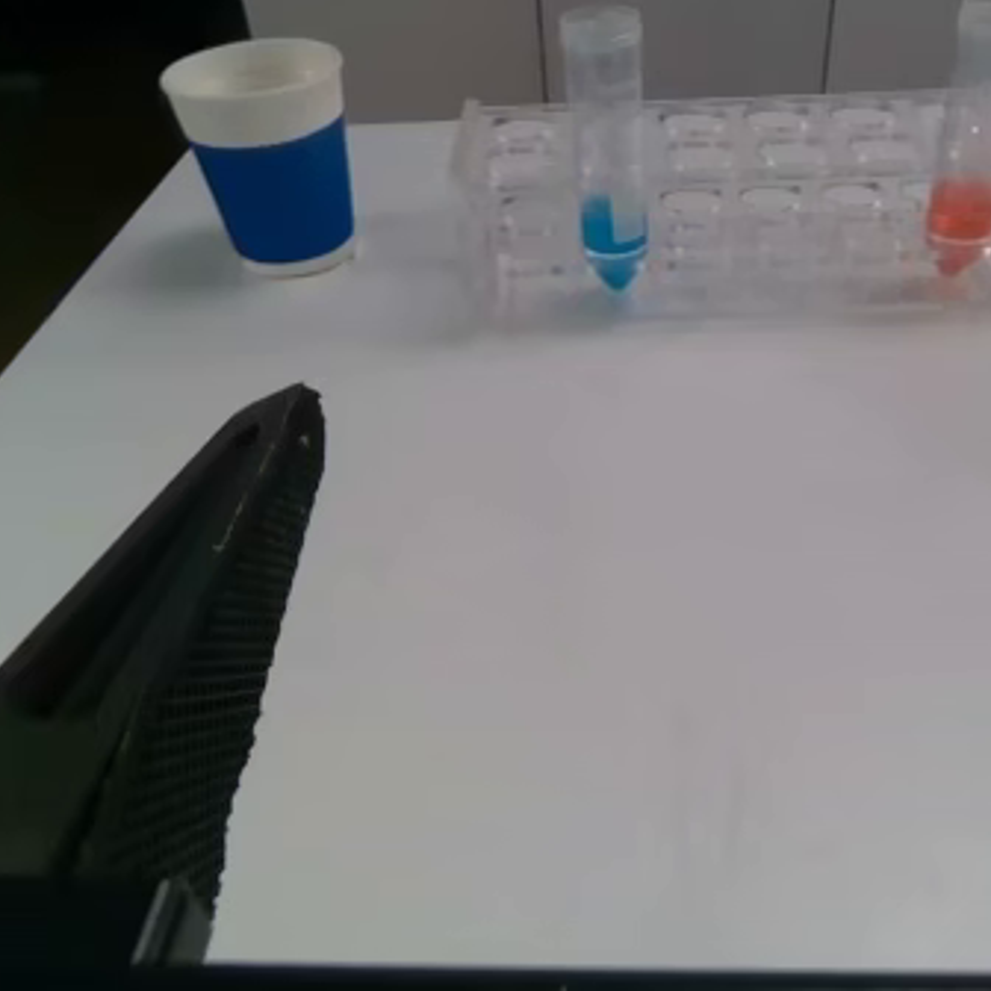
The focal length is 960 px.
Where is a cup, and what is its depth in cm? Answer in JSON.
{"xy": [281, 116], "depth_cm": 40.8}
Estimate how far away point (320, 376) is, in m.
0.403
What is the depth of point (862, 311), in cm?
42.0
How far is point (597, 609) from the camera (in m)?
0.302
